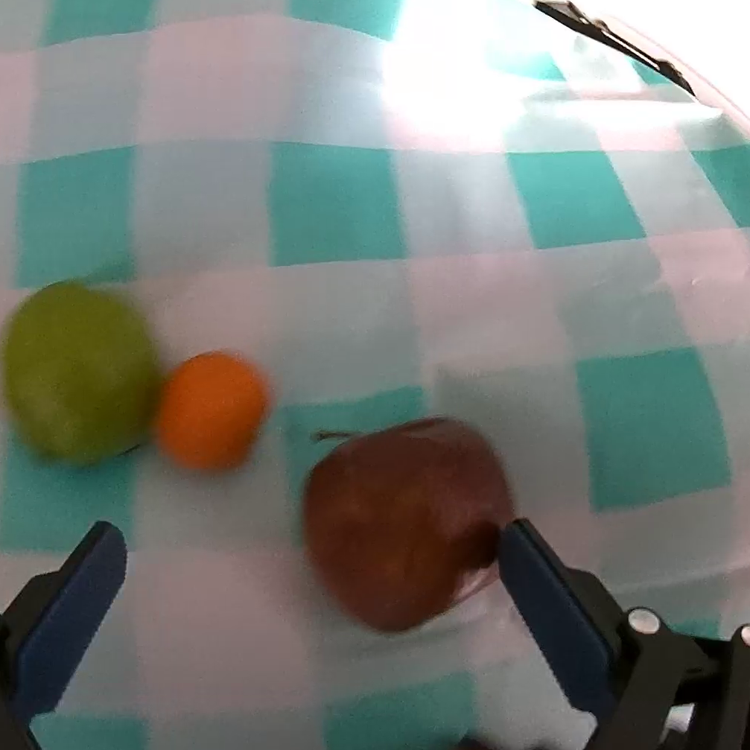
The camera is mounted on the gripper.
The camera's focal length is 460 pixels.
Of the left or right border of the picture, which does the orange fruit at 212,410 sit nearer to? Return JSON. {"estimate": "left"}
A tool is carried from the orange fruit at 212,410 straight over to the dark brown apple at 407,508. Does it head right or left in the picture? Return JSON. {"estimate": "right"}
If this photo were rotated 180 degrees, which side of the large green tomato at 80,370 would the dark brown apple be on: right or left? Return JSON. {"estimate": "left"}
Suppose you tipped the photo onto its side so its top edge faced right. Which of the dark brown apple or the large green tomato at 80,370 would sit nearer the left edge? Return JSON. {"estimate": "the dark brown apple"}
